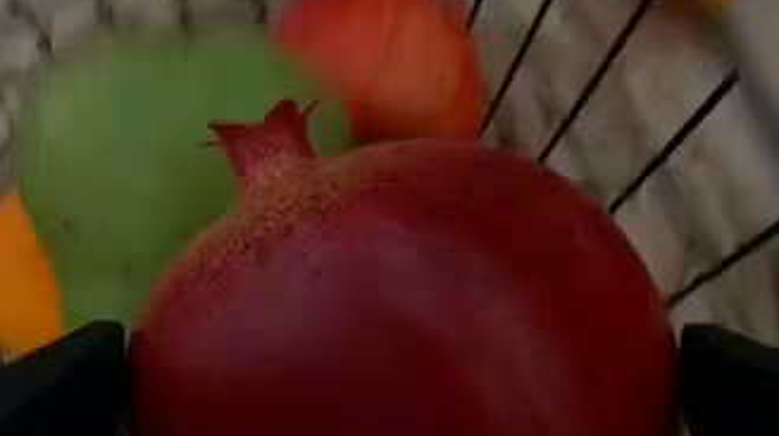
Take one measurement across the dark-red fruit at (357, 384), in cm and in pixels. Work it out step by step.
Real span ≈ 6.7 cm
Edge pixels: (134, 384), (672, 384)
Apparent span = 672 - 134 = 538 px
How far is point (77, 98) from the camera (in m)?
0.179
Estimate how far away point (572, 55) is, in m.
0.290
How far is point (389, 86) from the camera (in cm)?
21.3
